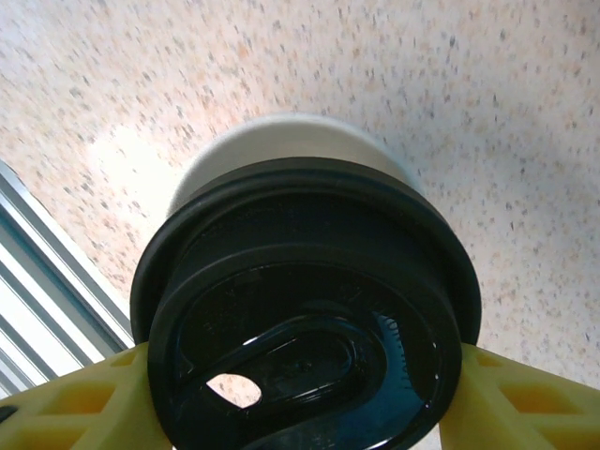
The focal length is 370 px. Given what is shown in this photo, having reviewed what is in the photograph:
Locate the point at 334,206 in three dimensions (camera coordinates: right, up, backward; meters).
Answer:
(0.007, 0.005, -0.076)

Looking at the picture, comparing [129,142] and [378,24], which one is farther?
[129,142]

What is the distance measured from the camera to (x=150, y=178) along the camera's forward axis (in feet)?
0.744

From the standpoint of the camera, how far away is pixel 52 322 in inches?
9.85

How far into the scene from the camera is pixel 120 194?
231mm

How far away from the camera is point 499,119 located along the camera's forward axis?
0.203 m

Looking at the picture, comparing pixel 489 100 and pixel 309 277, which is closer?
pixel 309 277

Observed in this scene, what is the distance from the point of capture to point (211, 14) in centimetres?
20.6

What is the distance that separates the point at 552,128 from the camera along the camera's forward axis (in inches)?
7.95

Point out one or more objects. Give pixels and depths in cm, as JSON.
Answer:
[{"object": "black lid", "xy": [305, 318], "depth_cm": 7.5}]

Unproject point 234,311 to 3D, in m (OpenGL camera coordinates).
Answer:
(-0.014, -0.017, -0.076)

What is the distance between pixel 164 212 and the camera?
0.755 feet

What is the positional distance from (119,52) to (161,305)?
201 millimetres

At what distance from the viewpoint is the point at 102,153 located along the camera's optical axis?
22.6 cm

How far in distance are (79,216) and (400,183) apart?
22.6 centimetres

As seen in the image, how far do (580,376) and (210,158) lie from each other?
0.266 metres

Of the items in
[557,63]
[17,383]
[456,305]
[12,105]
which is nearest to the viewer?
[456,305]

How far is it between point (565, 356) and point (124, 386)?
0.257 m
